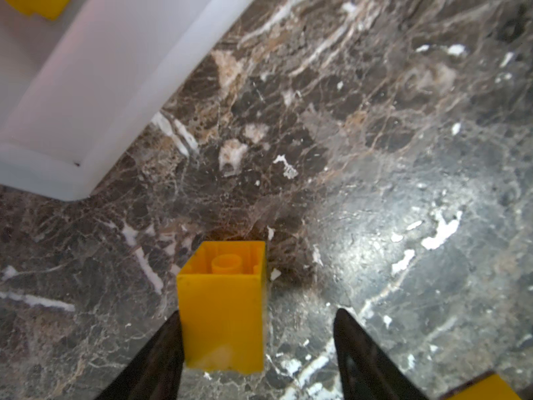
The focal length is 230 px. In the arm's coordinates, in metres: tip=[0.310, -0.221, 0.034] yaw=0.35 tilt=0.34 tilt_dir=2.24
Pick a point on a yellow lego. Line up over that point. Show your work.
Yellow lego: pixel (221, 279)
Spot straight below the gripper: (256, 322)
Offset right in the image: about -0.012 m
Offset up in the image: about 0.022 m
Image right, in the arm's axes = (cos(yaw), sin(yaw)) = (cos(0.35), sin(0.35)) = (0.939, 0.343)
Image up, in the arm's axes = (-sin(yaw), cos(yaw)) = (-0.343, 0.939)
Move = offset right * image right + offset up * image up = -0.012 * (0.939, 0.343) + 0.022 * (-0.343, 0.939) = (-0.019, 0.017) m
Target = tip + move = (0.310, -0.221) + (-0.019, 0.017) = (0.291, -0.204) m
Distance to move = sqrt((-0.019)^2 + 0.017^2) = 0.025 m
Lined up before moving (within 0.02 m)? 0.025 >= 0.02, so no
